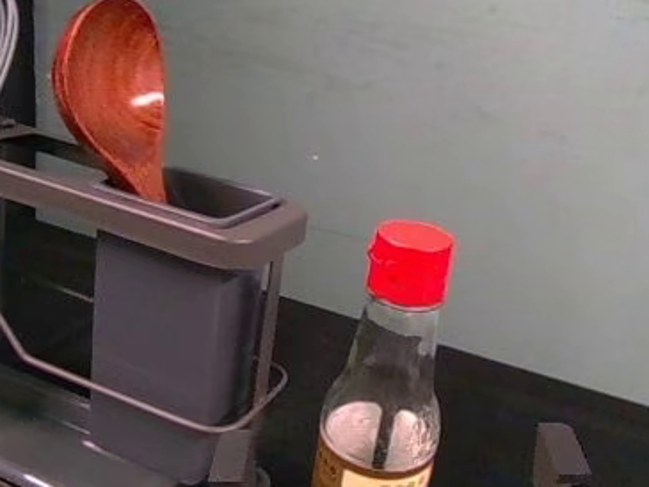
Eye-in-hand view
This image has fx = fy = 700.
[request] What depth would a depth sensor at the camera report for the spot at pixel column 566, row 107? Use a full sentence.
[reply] The spot at pixel column 566, row 107 has a depth from the camera of 0.746m.
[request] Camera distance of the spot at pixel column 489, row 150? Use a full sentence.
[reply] The picture puts the spot at pixel column 489, row 150 at a depth of 0.791m.
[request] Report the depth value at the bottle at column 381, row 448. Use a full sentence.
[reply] From the lens, the bottle at column 381, row 448 is about 0.254m away.
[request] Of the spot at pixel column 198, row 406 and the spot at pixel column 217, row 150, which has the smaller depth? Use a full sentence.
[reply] Measured from the camera, the closer of the spot at pixel column 198, row 406 and the spot at pixel column 217, row 150 is the spot at pixel column 198, row 406.
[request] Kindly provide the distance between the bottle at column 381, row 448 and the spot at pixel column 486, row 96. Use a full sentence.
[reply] Taking depth into account, the bottle at column 381, row 448 and the spot at pixel column 486, row 96 are 0.595m apart.
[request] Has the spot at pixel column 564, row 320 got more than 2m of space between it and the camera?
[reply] no
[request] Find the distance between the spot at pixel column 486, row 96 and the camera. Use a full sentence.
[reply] Looking through the camera, the spot at pixel column 486, row 96 is about 0.774m away.
